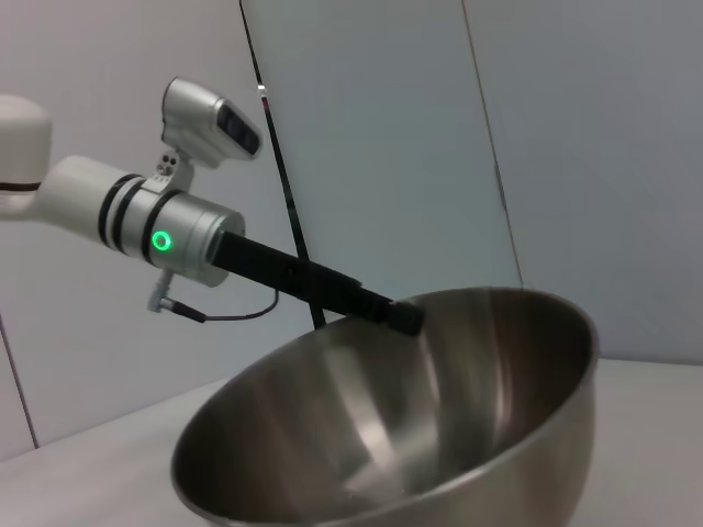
distance camera to point (155, 44): 90.2 cm
point (127, 320) minus point (669, 139) depth: 32.7 cm
measured depth of point (523, 136): 64.8 cm
point (584, 48) z distance from camera: 57.6 cm
camera range to point (208, 30): 95.0 cm
point (276, 269) depth estimate: 42.2 cm
straight-line distance point (523, 136) to point (584, 48): 10.0 cm
